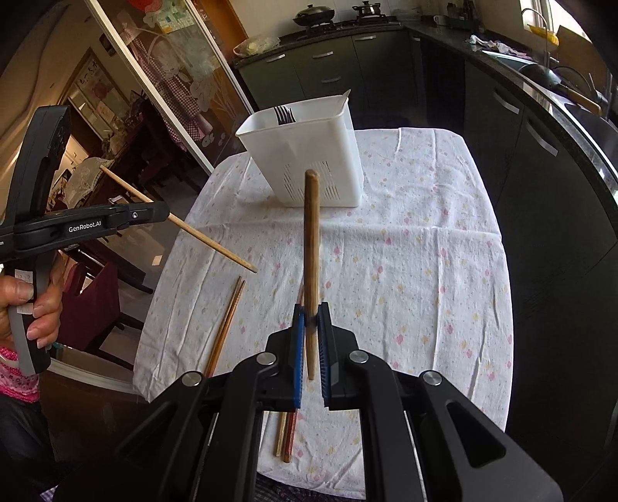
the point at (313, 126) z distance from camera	0.236 metres
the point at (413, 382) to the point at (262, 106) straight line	2.095 metres
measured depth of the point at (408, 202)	0.328 metres
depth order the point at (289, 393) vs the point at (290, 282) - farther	The point at (290, 282)
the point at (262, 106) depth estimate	1.676 metres
